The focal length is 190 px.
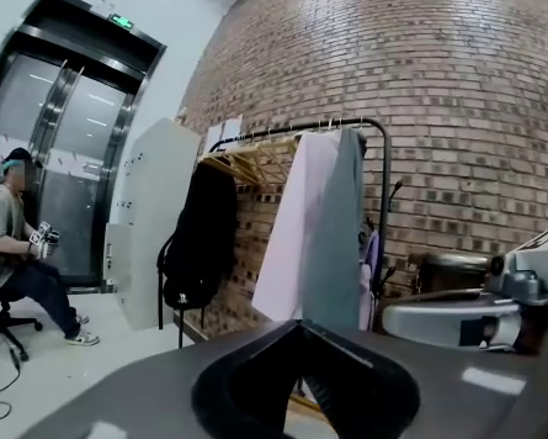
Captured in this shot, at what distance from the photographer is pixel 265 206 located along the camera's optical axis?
3.659 feet

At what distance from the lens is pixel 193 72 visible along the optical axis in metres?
2.24

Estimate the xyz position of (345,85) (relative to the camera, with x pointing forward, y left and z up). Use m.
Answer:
(0.901, -0.389, 0.778)

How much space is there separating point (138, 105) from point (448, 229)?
3007 millimetres

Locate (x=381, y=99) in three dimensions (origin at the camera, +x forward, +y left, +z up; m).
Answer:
(0.777, -0.530, 0.631)

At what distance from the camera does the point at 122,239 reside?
4.020 feet

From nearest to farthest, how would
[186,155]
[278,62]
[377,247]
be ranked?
[377,247]
[278,62]
[186,155]

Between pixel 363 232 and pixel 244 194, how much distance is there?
853 millimetres

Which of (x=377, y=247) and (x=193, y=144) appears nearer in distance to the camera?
(x=377, y=247)

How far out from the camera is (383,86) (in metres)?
0.77

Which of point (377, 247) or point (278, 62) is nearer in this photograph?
point (377, 247)

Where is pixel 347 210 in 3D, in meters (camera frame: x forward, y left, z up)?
(0.374, -0.156, 0.021)

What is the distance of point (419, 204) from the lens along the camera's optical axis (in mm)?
639

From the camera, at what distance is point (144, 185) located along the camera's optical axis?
1.32 meters

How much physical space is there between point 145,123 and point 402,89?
8.481 feet

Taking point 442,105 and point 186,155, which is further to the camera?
point 186,155

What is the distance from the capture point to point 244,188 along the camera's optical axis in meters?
1.24

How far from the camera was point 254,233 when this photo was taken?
113.6 centimetres

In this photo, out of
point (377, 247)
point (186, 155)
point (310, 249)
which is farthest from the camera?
point (186, 155)

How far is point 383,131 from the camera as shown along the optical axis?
0.57 meters

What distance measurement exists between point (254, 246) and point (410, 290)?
2.825 ft

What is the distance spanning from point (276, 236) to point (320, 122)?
54.0 cm

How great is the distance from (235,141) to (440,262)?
1.05 metres
